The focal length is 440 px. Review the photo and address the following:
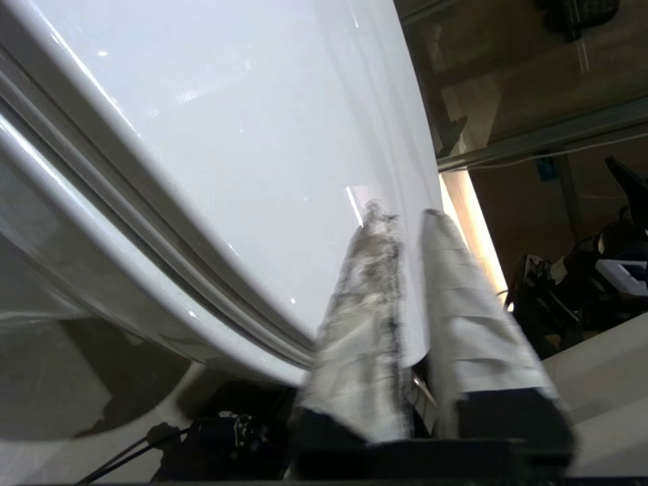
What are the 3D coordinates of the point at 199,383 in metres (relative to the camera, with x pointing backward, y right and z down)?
(-0.697, -0.191, 0.217)

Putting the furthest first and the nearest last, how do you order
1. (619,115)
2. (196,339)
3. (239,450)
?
1. (619,115)
2. (239,450)
3. (196,339)

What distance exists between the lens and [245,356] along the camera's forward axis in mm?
233

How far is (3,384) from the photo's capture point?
1.687ft

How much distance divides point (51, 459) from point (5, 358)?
12.8 centimetres

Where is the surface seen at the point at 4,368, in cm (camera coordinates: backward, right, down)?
(-51.8, -35.1, 13.9)

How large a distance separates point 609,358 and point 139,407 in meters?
0.58

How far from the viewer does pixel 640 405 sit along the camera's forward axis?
324 millimetres

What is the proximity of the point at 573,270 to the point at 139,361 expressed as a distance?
25.60 inches

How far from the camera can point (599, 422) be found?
34.8 centimetres

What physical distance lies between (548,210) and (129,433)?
4.008ft

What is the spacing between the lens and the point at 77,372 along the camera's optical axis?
0.57 metres

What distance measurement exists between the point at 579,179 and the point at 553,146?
127mm

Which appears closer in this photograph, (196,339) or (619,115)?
(196,339)

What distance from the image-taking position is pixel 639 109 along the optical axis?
1.05 m

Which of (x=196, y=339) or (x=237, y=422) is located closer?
(x=196, y=339)

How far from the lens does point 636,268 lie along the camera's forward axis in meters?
0.58

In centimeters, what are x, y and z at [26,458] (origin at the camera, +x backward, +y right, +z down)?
(-51.5, -32.8, 24.0)

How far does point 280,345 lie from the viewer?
0.24 meters

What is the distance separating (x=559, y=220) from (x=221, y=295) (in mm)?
1325

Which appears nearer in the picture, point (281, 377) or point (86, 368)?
point (281, 377)

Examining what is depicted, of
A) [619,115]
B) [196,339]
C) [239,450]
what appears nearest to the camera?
[196,339]

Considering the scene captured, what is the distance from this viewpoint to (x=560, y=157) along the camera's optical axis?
3.940 ft
